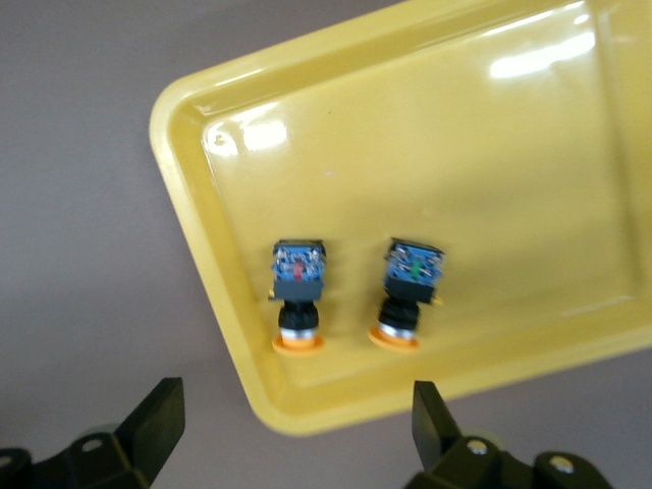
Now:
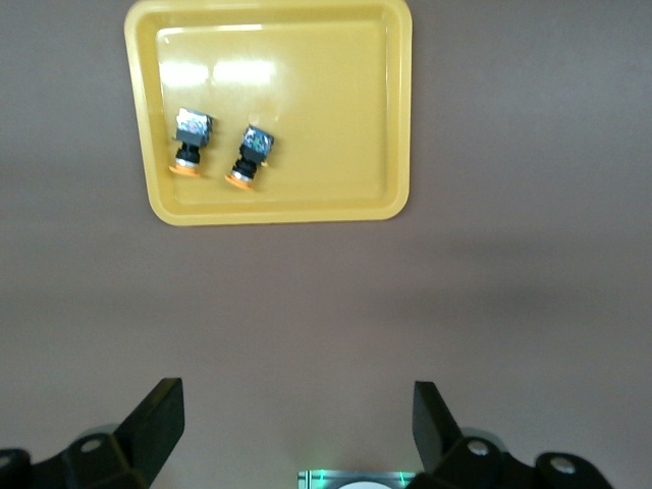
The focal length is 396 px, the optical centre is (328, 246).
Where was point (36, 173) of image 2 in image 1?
[62, 393]
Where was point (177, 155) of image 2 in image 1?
[281, 322]
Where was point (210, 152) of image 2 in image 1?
[330, 295]
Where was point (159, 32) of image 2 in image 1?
[204, 130]
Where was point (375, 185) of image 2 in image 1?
[623, 281]
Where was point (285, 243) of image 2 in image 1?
[482, 409]
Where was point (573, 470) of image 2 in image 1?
on the gripper
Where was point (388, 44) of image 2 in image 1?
[611, 34]
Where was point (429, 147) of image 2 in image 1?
out of view
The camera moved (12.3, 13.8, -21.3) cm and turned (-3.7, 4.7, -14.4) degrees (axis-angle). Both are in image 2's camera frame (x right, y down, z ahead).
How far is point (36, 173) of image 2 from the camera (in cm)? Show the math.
Same point in image 1: (62, 393)
Lens distortion: small
Corrected for the turn = (62, 393) rotated by (3.7, -4.7, 14.4) degrees = (-10, 296)
Shift in y = 296 - 173 = 123 px
Pixels from centre = 296 - 246 = 50 px
Depth = (focal length * move down - pixels from centre * move ahead) / shift = (396 * 13.8 - 50 * (-21.3)) / 123 = (5464.8 - (-1065)) / 123 = 6529.8 / 123 = 53.1 cm
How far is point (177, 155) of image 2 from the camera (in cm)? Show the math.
Same point in image 1: (281, 322)
Lens distortion: small
Corrected for the turn = (281, 322) rotated by (3.7, -4.7, 14.4) degrees = (234, 279)
Shift in y = 279 - 155 = 124 px
Pixels from centre = 279 - 246 = 33 px
Depth = (focal length * move down - pixels from centre * move ahead) / shift = (396 * 13.8 - 33 * (-21.3)) / 124 = (5464.8 - (-702.9)) / 124 = 6167.7 / 124 = 49.7 cm
